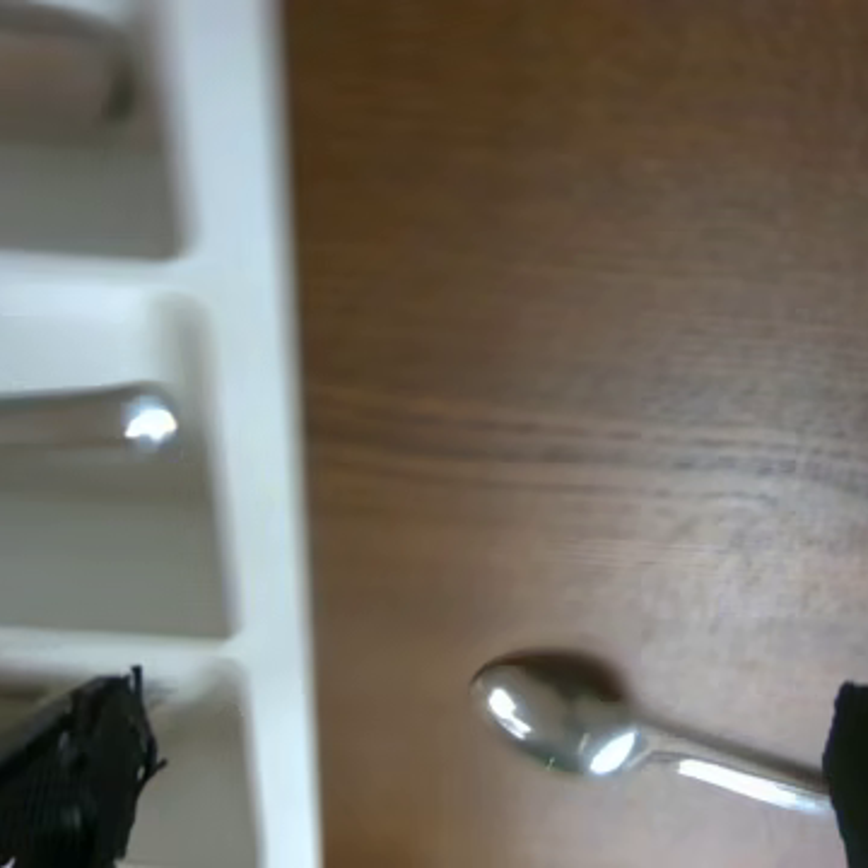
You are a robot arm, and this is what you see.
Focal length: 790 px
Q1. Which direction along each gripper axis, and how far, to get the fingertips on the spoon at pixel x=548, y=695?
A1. right 0.9 inches, down 5.1 inches and forward 5.6 inches

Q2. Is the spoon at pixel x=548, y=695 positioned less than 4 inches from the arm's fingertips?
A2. no

